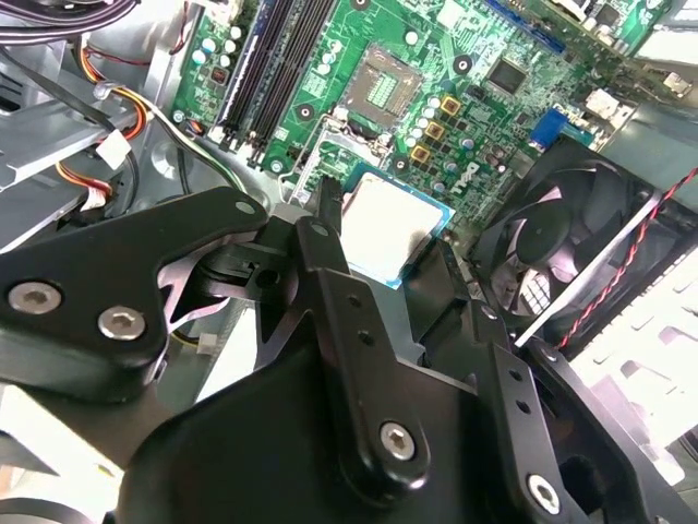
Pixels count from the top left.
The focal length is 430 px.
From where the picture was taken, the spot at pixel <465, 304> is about 127mm away.
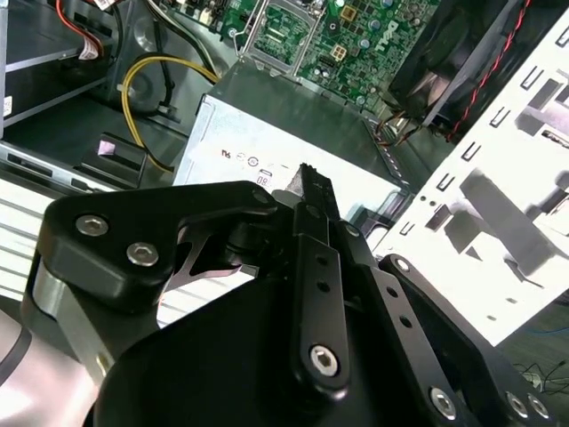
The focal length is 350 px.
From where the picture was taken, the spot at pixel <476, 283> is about 477mm away.
